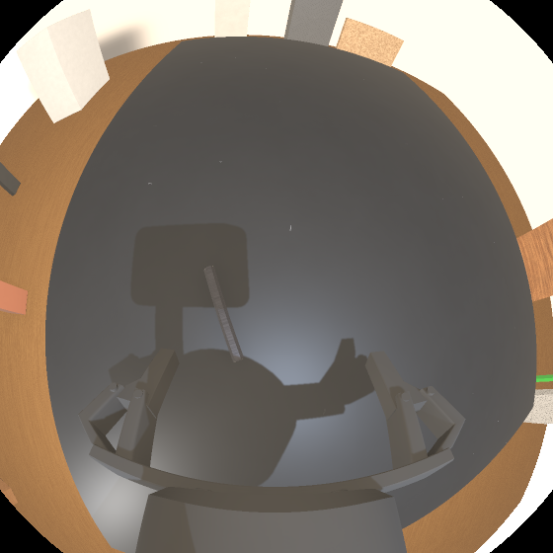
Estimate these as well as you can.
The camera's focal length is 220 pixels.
- How much farther than point (x=304, y=353) is point (x=158, y=99) from the camera in centimeters?
- Around 5.7 centimeters.
- How far from the camera would you say point (x=273, y=381) is in centimeters?
- Around 12.0 centimeters.
- what depth is point (x=127, y=264) at
Measure in centimeters.
- Around 12.7 centimeters.
- depth from camera for point (x=430, y=279)
Measure in centimeters.
- Around 15.7 centimeters.
- Where along the depth axis is point (x=347, y=282), counting from the camera in centimeters?
- Around 14.5 centimeters.
- Could you estimate how far point (x=411, y=330) is from the camera in centimeters?
- Around 14.1 centimeters.
- dist point (x=304, y=353) to point (x=411, y=330) in centimeters?
- Around 8.8 centimeters.
